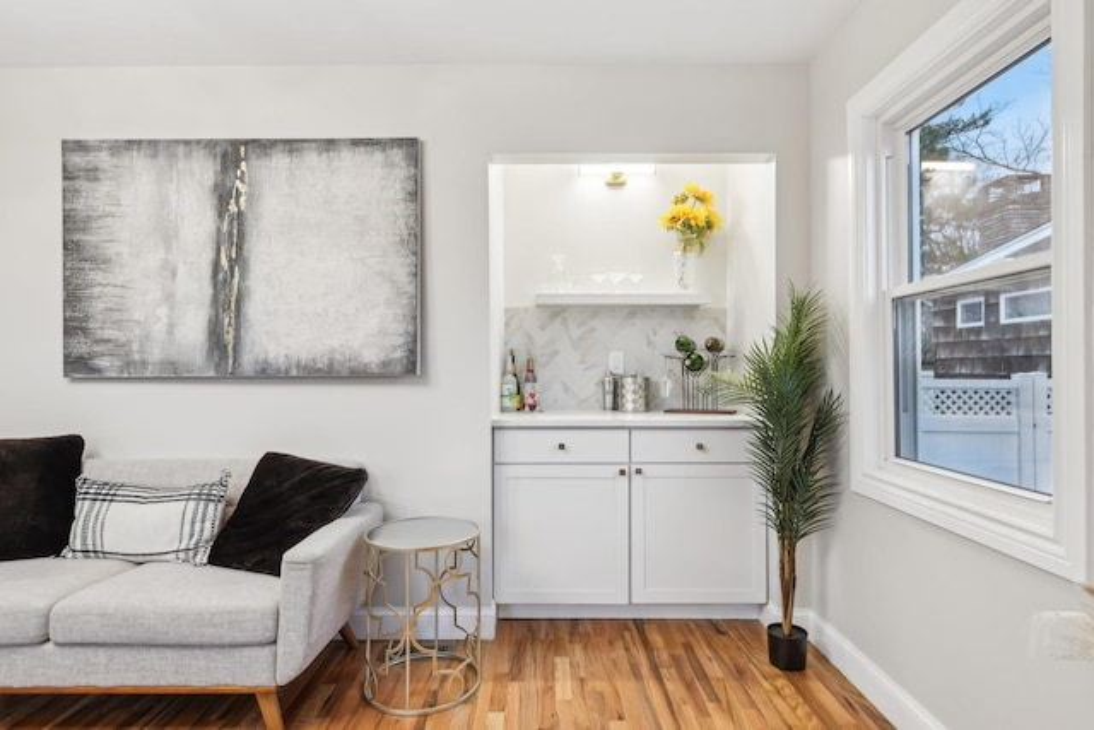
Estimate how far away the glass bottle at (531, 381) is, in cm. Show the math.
Edges: (527, 357), (532, 412)
True size ≈ 28.9 cm
Size in pixels = √((532 − 527)² + (412 − 357)²) = 55 px
Focal length ≈ 640 px
Depth = focal length × true size ÷ size in pixels = 640 × 28.9 ÷ 55 = 336.3 cm
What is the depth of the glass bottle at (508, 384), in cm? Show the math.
Edges: (510, 348), (510, 412)
True size ≈ 32.7 cm
Size in pixels = 412 − 348 = 64 px
Depth = focal length × true size ÷ size in pixels = 640 × 32.7 ÷ 64 = 327.0 cm
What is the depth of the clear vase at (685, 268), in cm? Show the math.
Edges: (686, 251), (683, 291)
True size ≈ 21.4 cm
Size in pixels = √((686 − 683)² + (291 − 251)²) = 40 px
Depth = focal length × true size ÷ size in pixels = 640 × 21.4 ÷ 40 = 342.4 cm
